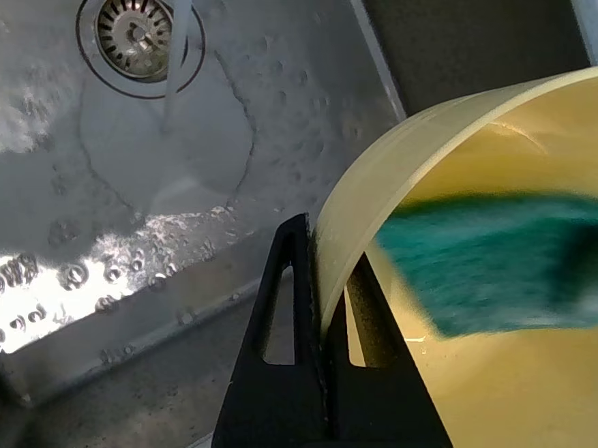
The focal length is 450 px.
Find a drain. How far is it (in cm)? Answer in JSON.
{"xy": [135, 30], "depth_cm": 40.6}
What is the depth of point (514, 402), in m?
0.15
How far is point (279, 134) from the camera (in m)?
0.45
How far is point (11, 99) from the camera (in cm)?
37.3
